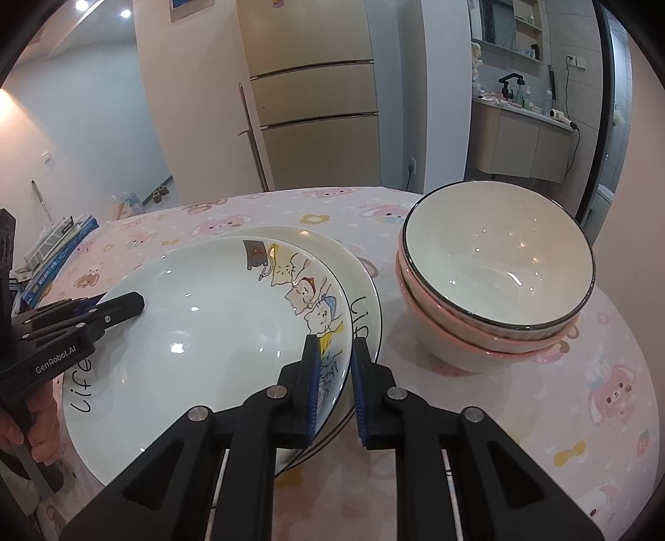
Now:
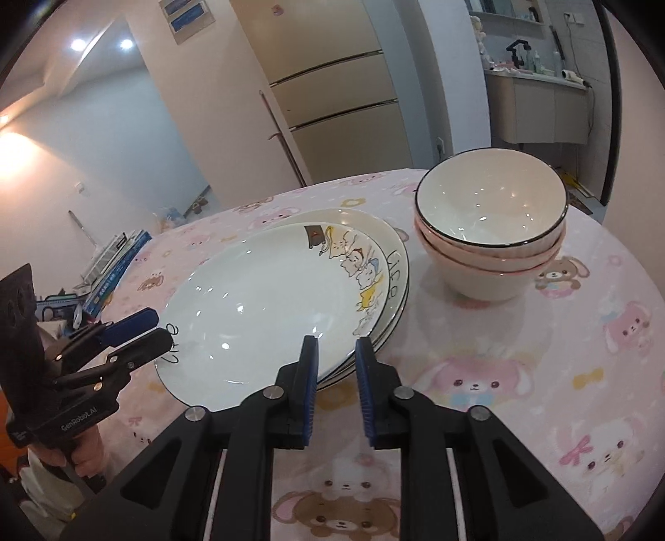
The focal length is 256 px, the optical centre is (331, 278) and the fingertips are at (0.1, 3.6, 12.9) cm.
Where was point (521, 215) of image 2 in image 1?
[529, 270]
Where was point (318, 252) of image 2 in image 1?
[258, 275]
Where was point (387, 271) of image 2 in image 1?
[350, 322]
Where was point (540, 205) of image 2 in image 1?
[555, 264]
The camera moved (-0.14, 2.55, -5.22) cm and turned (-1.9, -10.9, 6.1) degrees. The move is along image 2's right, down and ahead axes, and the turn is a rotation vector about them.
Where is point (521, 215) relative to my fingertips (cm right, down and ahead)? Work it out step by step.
In image 1: (529, 270)
Lens distortion: significant, but it mostly cancels in the depth
Corrected for the turn = (529, 270) rotated by (1.9, 10.9, -6.1) degrees = (619, 231)
Shift in x = 619 − 521 = 98 px
Pixels from centre = 619 − 331 = 288 px
Depth = (focal length × move right − pixels from centre × move ahead) / shift = (256 × (-0.14) − 288 × (-5.22)) / 98 = (-35.84 − (-1503.36)) / 98 = 1467.52 / 98 = 15.0 cm
Right of the camera ≈ 14.4 cm
Down from the camera ≈ -4.7 cm
From the fingertips = (right, down, depth) − fingertips = (14.4, -4.7, 15.0) − (0.1, 3.6, 12.9) = (14.3, -8.3, 2.1) cm
Would the fingertips close on that exact spot? no
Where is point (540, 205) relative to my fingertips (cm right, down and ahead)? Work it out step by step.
In image 1: (555, 264)
Lens distortion: significant, but it mostly cancels in the depth
Corrected for the turn = (555, 264) rotated by (1.9, 10.9, -6.1) degrees = (657, 219)
Shift in x = 657 − 540 = 117 px
Pixels from centre = 657 − 331 = 326 px
Depth = (focal length × move right − pixels from centre × move ahead) / shift = (256 × (-0.14) − 326 × (-5.22)) / 117 = (-35.84 − (-1701.72)) / 117 = 1665.88 / 117 = 14.2 cm
Right of the camera ≈ 16.2 cm
Down from the camera ≈ -5.6 cm
From the fingertips = (right, down, depth) − fingertips = (16.2, -5.6, 14.2) − (0.1, 3.6, 12.9) = (16.1, -9.2, 1.3) cm
Would the fingertips close on that exact spot? no
